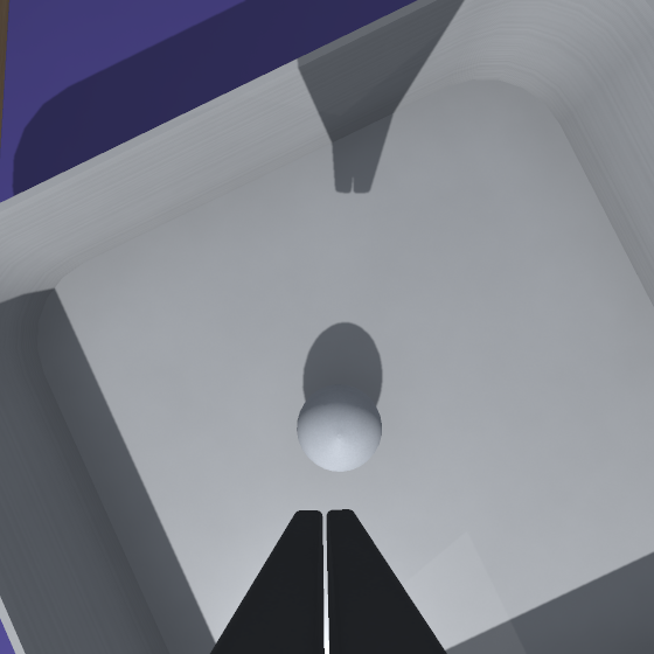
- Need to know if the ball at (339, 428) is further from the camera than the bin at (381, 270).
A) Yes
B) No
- B) No
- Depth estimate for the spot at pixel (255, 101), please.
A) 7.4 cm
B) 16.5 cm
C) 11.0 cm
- B) 16.5 cm
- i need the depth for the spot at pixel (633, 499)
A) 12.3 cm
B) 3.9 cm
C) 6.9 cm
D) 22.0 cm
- D) 22.0 cm
